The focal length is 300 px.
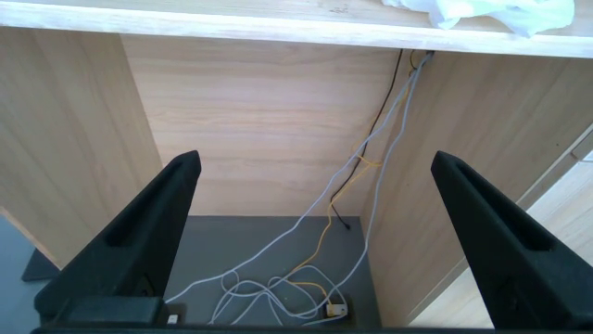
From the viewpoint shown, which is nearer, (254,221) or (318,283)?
(318,283)

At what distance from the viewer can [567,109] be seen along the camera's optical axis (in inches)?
16.73

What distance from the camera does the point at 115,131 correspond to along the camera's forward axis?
740mm

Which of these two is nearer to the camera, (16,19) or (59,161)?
(16,19)

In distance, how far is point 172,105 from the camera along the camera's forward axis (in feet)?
2.91

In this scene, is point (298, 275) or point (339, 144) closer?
point (339, 144)

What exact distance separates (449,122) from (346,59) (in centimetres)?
30.5

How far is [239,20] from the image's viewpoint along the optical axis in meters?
0.24

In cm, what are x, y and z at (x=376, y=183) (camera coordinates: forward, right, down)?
(110.3, 27.3, 1.8)

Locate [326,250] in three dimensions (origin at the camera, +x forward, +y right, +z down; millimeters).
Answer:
(1195, 107, 274)

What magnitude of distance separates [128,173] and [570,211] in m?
0.90

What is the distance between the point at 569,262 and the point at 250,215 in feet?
4.00

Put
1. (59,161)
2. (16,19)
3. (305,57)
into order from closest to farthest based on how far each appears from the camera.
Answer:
1. (16,19)
2. (59,161)
3. (305,57)

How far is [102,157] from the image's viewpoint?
689 mm

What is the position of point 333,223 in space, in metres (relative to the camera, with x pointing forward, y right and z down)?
(1.266, 0.139, 0.180)

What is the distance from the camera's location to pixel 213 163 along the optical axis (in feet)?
3.46

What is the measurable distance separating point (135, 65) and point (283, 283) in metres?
0.81

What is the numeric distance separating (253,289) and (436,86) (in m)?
0.84

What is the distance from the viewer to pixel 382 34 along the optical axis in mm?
256

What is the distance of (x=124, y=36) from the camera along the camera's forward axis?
2.461 ft

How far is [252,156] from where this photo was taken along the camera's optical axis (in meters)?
1.04

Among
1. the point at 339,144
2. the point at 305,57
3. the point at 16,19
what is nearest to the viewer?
the point at 16,19

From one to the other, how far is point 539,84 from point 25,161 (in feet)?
2.56
